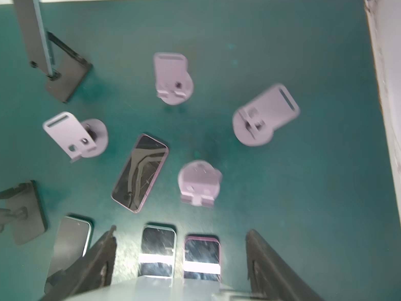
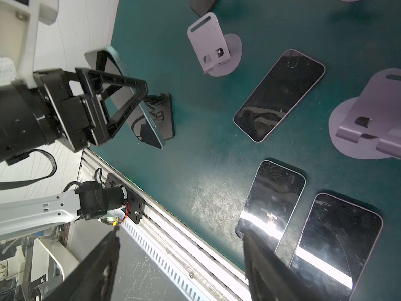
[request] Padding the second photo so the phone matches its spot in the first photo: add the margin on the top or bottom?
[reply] top
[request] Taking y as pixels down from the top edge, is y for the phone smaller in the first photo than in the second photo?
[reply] no
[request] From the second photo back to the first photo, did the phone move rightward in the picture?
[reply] no
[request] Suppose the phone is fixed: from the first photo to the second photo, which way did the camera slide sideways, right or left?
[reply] left
